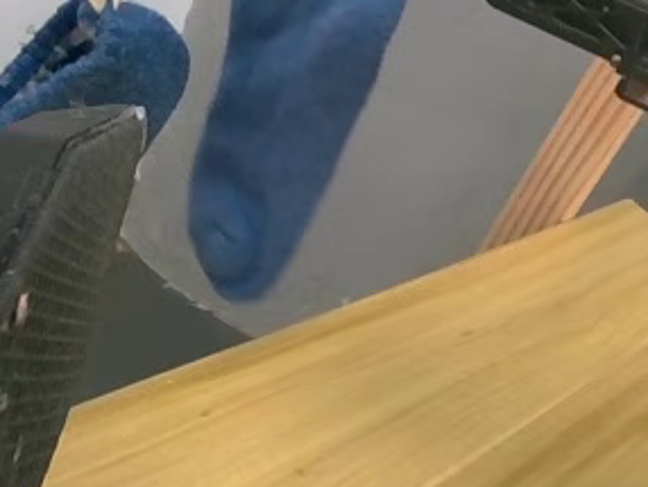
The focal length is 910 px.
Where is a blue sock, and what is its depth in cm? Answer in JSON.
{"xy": [313, 23], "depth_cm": 30.9}
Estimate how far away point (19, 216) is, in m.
0.07
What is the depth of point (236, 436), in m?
0.41
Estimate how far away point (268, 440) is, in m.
0.42
